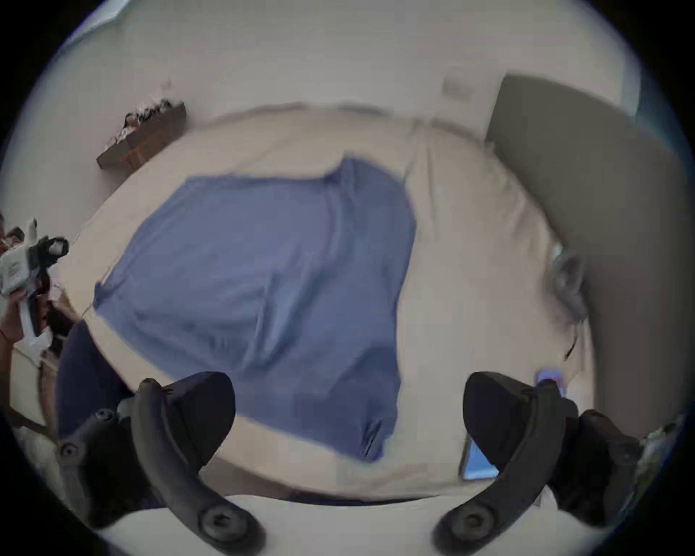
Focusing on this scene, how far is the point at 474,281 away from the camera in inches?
12.87

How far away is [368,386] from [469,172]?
740 mm

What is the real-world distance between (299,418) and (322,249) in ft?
0.83

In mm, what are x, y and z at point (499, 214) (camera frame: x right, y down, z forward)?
(428, -180, 459)

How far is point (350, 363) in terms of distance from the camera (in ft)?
0.80

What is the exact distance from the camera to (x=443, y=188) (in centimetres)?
49.2

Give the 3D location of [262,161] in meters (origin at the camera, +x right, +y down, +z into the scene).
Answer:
(-0.257, -0.356, 0.529)

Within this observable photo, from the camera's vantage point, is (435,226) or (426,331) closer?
(426,331)

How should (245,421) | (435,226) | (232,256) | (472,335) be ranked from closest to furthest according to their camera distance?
(245,421), (472,335), (232,256), (435,226)

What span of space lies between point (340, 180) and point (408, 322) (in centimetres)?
37.1

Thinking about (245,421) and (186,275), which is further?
(186,275)

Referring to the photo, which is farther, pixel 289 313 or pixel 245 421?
pixel 289 313

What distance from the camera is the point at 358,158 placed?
549 millimetres

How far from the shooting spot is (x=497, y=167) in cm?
69.0

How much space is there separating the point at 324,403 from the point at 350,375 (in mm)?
47

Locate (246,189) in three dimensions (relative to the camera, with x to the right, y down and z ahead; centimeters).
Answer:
(-25.0, -22.0, 44.1)

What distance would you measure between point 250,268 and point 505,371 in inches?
17.46

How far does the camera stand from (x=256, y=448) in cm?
17.4

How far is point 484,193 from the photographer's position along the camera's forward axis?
511 millimetres

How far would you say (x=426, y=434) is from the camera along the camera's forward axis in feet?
0.64

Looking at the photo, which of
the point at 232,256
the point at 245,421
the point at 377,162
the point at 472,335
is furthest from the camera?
the point at 377,162

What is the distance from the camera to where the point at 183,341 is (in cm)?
23.4

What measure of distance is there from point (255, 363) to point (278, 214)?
28.7 centimetres
